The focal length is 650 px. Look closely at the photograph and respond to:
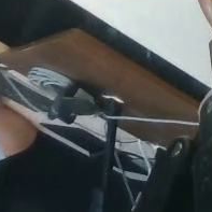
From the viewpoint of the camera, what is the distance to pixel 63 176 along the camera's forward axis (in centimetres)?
297.8

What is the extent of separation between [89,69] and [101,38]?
117 mm

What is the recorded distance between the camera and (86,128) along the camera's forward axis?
5.091 ft

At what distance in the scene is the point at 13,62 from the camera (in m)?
1.204

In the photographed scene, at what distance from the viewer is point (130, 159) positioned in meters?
1.600

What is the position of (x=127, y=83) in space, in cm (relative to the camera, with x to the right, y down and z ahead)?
(3.2, -3.4, 99.1)

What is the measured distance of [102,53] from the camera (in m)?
0.915

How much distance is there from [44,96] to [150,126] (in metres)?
0.269

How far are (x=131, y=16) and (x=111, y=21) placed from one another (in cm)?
4.4

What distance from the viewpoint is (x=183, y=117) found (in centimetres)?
102.0

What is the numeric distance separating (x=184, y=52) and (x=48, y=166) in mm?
2460

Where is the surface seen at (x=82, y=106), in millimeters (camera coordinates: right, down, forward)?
(-39, 0, 1094)

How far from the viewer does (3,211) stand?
3254 mm

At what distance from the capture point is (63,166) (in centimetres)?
298.1

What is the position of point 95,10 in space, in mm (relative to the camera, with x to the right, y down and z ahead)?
(-10, -95, 661)

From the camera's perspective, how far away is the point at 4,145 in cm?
184.9

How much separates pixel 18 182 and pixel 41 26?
2200 millimetres

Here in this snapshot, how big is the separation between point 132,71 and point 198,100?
0.108 metres
